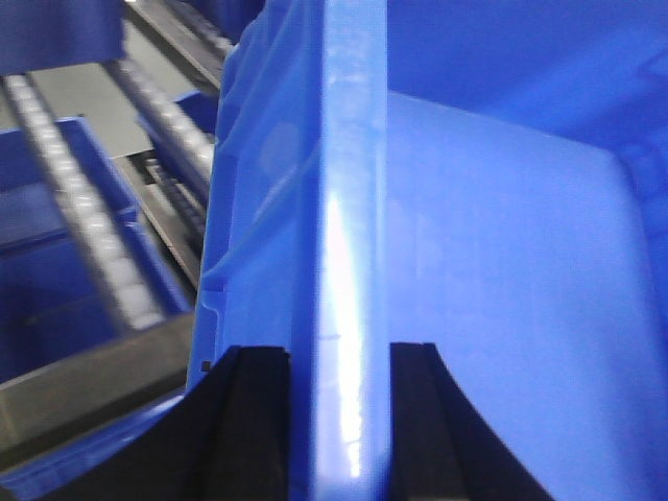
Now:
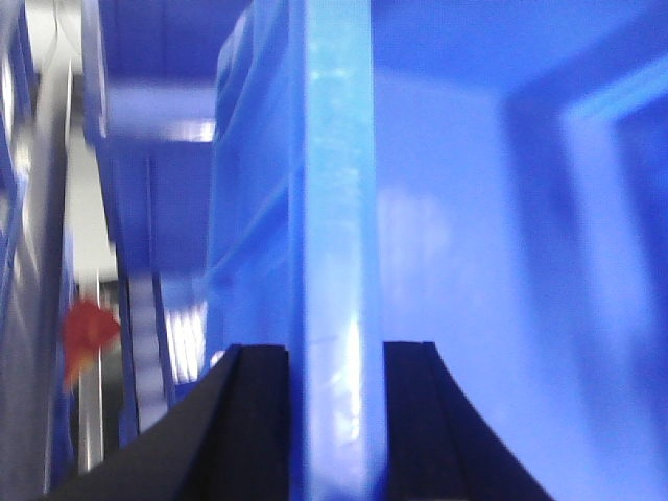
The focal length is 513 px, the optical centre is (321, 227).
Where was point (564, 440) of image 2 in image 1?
[545, 407]
